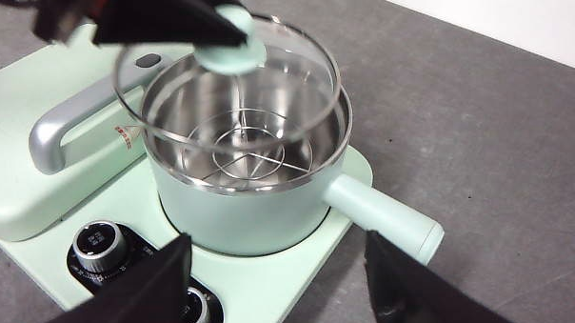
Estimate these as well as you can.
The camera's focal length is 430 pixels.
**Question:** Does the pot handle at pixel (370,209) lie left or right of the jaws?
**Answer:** right

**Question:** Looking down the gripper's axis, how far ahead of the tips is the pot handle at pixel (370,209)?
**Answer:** 152 millimeters

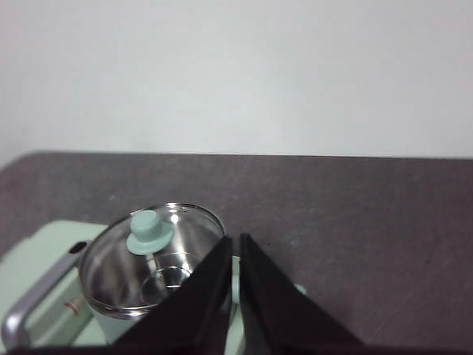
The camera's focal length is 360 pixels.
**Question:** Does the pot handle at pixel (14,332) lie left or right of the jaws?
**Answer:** left

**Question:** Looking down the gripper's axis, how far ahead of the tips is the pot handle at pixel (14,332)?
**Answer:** 168 millimeters

